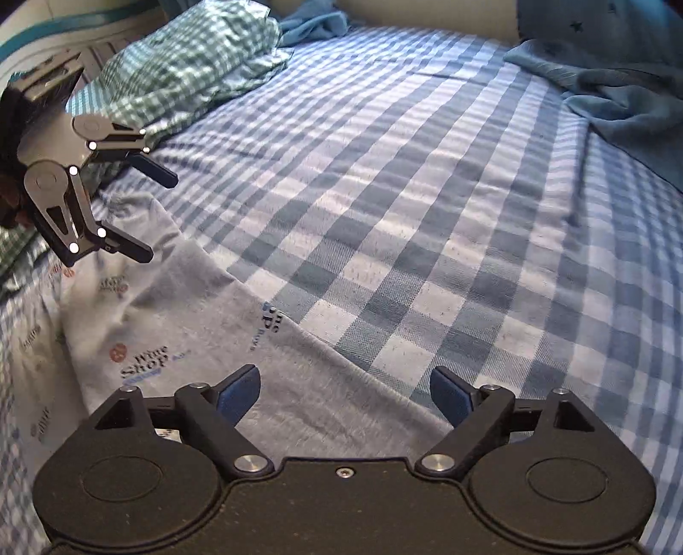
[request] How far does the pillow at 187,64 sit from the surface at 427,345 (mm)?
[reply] 591
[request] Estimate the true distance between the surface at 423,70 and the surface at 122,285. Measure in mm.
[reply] 562
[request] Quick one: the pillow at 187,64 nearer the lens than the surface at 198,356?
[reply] no
